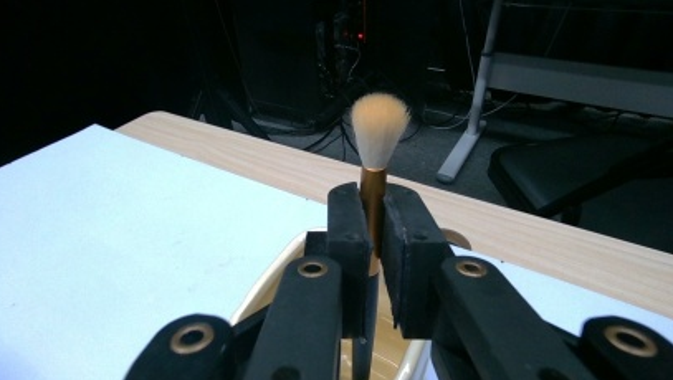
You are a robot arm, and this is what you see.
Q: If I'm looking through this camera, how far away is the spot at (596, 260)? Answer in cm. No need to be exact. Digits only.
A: 33
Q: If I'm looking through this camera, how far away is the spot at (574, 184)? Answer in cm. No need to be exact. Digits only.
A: 69
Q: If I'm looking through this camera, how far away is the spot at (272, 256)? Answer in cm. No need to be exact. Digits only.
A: 33
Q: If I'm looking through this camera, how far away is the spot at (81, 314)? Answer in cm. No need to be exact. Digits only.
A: 29
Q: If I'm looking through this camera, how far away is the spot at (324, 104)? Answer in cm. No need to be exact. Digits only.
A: 173
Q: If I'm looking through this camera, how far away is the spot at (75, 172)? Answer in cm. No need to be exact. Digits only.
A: 45
